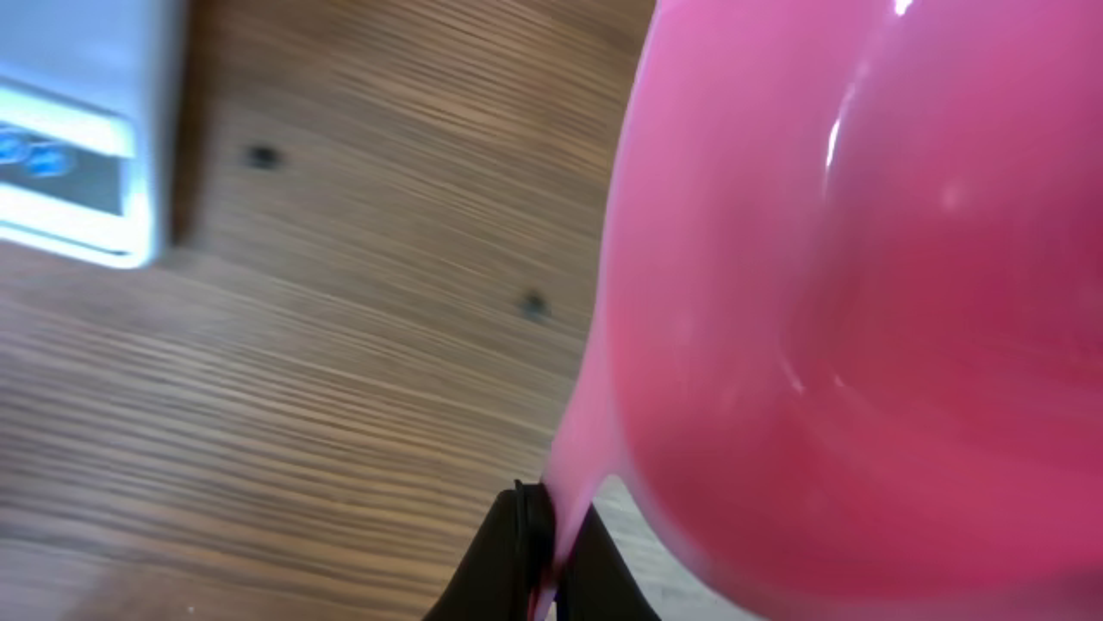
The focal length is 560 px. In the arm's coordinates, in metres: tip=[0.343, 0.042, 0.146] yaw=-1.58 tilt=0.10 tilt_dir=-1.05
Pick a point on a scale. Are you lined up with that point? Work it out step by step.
Scale: pixel (90, 52)
Spot straight below the gripper: (517, 255)
Gap right in the picture: about -0.141 m
Gap up in the picture: about 0.078 m
Picture right, in the arm's axes = (cos(yaw), sin(yaw)) = (cos(-1.58), sin(-1.58)) = (-0.009, -1.000)
Picture up, in the arm's axes = (-sin(yaw), cos(yaw)) = (1.000, -0.009)
Move = gap right * picture right + gap up * picture up = -0.141 * (-0.009, -1.000) + 0.078 * (1.000, -0.009) = (0.079, 0.140) m
Target = tip + move = (0.343, 0.042) + (0.079, 0.140) = (0.422, 0.182) m
Distance to move = sqrt(0.079^2 + 0.140^2) = 0.161 m
Lined up (within 0.02 m)? 0.161 >= 0.02, so no
